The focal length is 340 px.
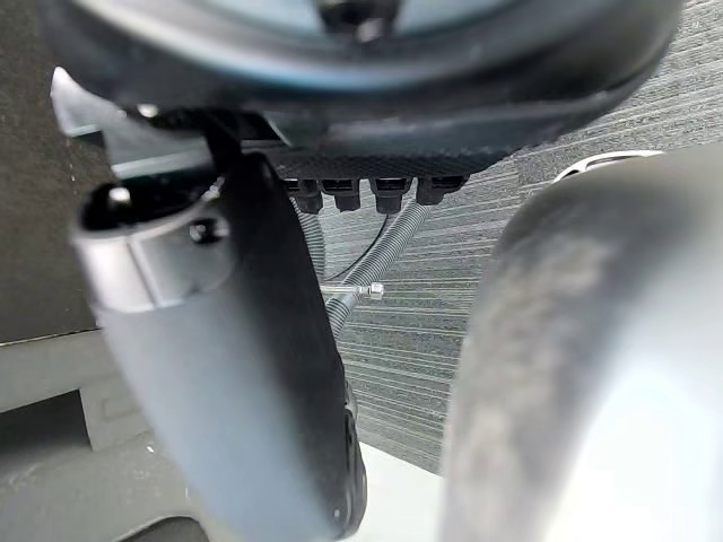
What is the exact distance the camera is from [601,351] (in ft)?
0.37

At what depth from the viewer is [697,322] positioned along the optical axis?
99mm

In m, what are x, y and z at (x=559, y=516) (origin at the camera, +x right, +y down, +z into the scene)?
(0.063, 0.077, 0.109)

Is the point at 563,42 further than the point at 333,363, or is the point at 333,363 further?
the point at 333,363

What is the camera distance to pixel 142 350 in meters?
0.05

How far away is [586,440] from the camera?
0.11 metres

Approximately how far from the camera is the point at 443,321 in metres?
0.78

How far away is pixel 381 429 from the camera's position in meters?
0.96

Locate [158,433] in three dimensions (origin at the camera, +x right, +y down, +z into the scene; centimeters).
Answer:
(-3.4, 2.6, 5.7)

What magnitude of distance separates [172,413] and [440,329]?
0.77 metres

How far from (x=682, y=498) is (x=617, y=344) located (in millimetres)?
44

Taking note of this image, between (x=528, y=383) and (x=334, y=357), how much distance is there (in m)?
0.09

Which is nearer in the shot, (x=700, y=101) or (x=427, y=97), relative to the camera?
(x=427, y=97)

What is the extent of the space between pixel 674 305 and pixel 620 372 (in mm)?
27

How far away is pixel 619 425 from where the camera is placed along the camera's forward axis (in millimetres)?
103

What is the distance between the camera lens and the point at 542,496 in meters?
0.11

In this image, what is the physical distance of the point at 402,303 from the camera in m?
0.85

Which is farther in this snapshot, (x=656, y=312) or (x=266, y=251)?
(x=656, y=312)

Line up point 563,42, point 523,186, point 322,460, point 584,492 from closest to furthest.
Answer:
point 563,42
point 322,460
point 584,492
point 523,186

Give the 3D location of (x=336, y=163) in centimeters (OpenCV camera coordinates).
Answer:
(-0.7, -2.9, 8.5)

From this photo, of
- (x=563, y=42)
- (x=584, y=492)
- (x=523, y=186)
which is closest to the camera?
(x=563, y=42)

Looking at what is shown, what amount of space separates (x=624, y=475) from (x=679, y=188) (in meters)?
0.11

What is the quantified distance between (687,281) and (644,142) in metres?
0.54
